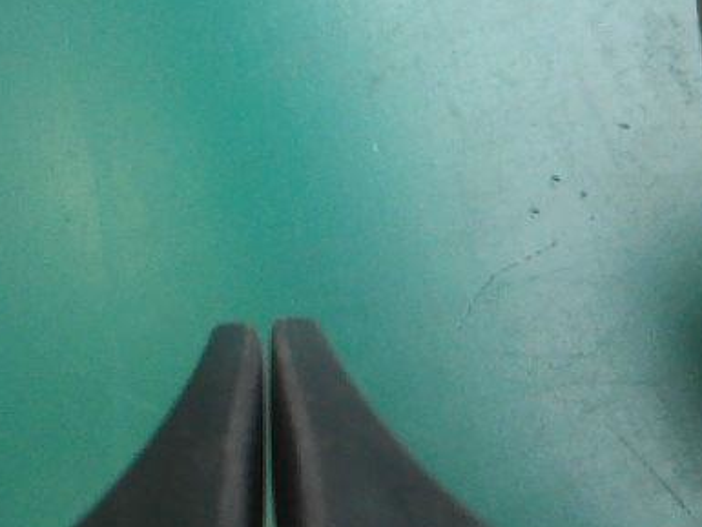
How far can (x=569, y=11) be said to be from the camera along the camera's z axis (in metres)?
0.33

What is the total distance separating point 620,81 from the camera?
0.32 meters

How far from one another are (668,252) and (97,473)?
0.675 ft

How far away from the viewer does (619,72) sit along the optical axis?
1.056 ft

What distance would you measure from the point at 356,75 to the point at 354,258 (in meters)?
0.07

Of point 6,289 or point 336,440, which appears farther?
point 6,289

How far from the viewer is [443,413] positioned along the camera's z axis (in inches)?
11.91

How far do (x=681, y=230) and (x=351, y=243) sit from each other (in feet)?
0.35

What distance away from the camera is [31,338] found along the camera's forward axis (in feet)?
1.13

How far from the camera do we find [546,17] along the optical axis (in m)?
0.33

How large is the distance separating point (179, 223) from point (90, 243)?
0.126ft

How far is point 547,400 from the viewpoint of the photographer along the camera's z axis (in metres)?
0.30

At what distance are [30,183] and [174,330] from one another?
9.5 centimetres

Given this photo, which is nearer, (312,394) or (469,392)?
(312,394)

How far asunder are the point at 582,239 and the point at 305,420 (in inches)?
9.14

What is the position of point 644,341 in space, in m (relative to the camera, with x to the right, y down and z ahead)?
(0.090, 0.023, 0.297)

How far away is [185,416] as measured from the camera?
93 mm

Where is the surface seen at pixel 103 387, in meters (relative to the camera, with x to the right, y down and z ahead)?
(-0.091, 0.045, 0.331)

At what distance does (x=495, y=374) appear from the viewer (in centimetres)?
30.3

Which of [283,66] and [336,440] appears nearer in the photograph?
[336,440]

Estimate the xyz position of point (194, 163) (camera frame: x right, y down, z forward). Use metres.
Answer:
(-0.061, -0.039, 0.348)
